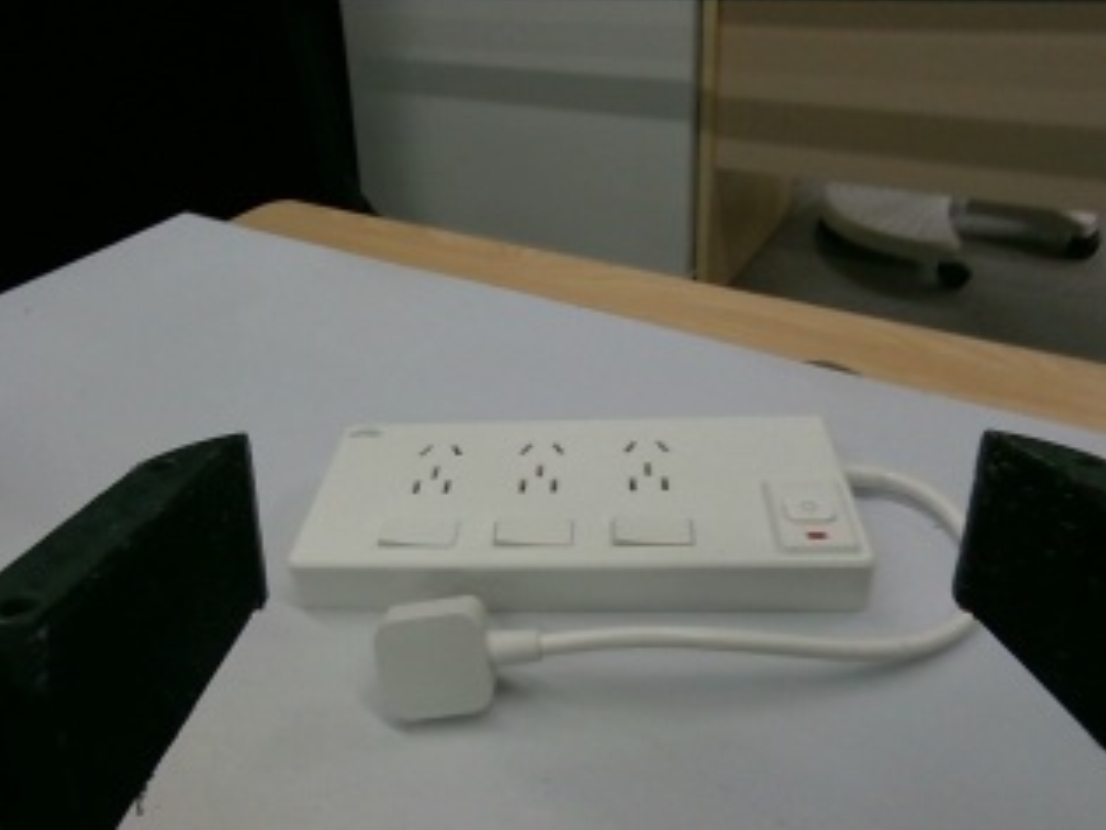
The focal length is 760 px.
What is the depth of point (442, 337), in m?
0.457
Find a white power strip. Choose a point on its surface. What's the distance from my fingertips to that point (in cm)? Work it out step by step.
Where the fingertips would meet: at (601, 453), depth ≈ 11.2 cm
White power strip: at (652, 513), depth ≈ 28.9 cm
Ahead = object depth − fingertip depth = 28.9 − 11.2 = 17.7 cm
Right of the fingertips ≈ 3.3 cm
Down from the fingertips ≈ 3.3 cm
Distance = √(ahead² + right² + down²) = √(17.7² + 3.3² + 3.3²) = 18.3 cm
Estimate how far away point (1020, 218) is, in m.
1.811
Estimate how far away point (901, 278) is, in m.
1.713
